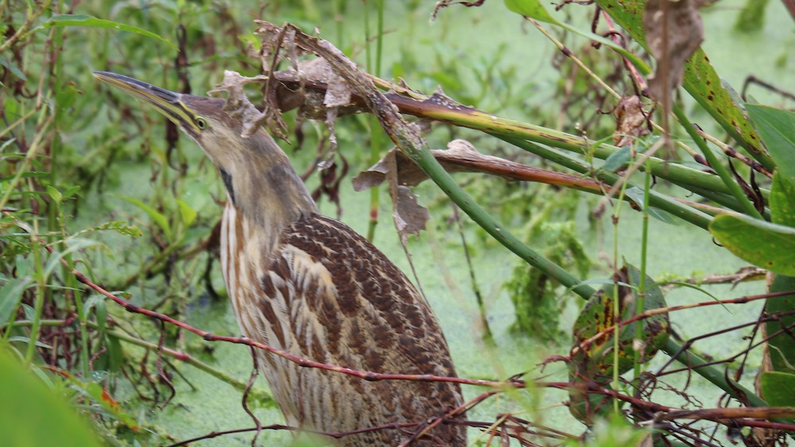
> Please tell me the depth of the thick green stalk @ [555, 269] as seen from the camera.
a. 88 centimeters
b. 151 centimeters
b. 151 centimeters
> Estimate how far from the lens the green plant stalk @ [558, 141] is.
a. 154 centimeters
b. 95 centimeters
a. 154 centimeters
> Work out whether the point at [283, 266] or the point at [5, 375] is the more distant one.
a. the point at [283, 266]
b. the point at [5, 375]
a. the point at [283, 266]
> What's the camera depth reading for the point at [35, 445]?
a. 101 centimeters
b. 504 centimeters
c. 295 centimeters
d. 173 centimeters
a. 101 centimeters
> Guess how far the point at [242, 297] is from the lens.
a. 93 centimeters
b. 179 centimeters
c. 344 centimeters
b. 179 centimeters
